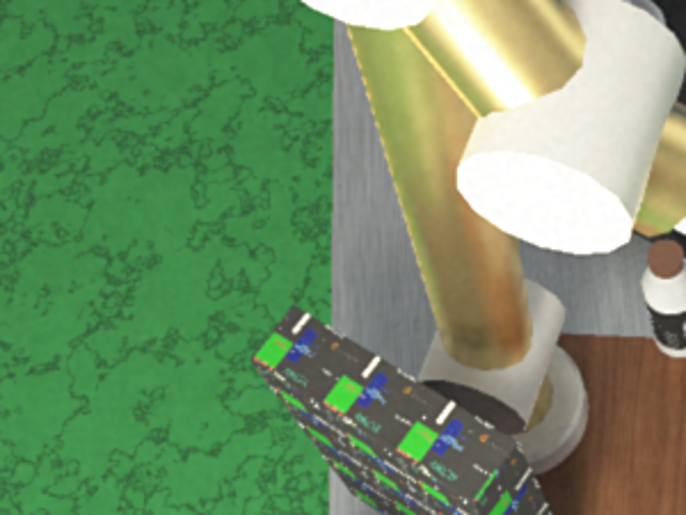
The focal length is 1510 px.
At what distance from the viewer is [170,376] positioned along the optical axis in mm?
2398

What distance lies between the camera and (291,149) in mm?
2554

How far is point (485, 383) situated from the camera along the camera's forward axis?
1174 mm

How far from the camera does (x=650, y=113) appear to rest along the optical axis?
2.501 feet

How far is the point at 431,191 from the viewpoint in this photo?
93.8 centimetres

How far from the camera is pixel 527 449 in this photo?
128.0cm
